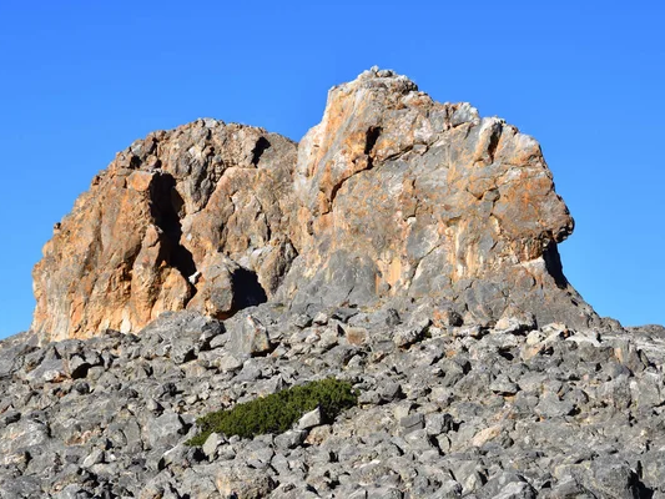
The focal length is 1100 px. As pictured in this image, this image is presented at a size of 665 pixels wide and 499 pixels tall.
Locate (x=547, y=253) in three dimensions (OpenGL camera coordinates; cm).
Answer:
(984, -20, -5020)

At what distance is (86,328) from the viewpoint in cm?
5907

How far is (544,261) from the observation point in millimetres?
49389

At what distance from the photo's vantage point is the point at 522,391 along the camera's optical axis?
38922 mm

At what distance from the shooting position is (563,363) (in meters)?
41.1

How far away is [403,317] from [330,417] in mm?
10006

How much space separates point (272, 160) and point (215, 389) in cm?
2231

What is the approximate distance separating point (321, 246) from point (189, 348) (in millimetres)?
10122

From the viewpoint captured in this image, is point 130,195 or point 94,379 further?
point 130,195

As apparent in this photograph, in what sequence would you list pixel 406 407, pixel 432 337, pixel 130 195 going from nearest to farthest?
pixel 406 407 < pixel 432 337 < pixel 130 195

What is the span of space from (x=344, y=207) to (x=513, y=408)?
19885 millimetres

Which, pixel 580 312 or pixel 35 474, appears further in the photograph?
pixel 580 312

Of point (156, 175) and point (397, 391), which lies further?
point (156, 175)

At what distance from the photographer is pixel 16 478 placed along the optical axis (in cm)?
3983

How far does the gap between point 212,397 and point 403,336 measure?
8201 mm

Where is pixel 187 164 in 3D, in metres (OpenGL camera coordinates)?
(-8.34, 4.93, -63.35)

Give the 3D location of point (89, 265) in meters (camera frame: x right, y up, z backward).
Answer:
(-13.19, -0.85, -59.63)

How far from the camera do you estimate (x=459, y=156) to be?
170 feet

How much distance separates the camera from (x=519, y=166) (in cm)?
4968

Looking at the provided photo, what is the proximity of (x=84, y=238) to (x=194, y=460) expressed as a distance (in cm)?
2540

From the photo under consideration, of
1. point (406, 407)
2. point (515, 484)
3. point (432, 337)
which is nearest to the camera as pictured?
point (515, 484)

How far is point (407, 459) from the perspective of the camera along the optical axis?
34.3 metres

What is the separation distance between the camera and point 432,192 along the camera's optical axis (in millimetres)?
51916
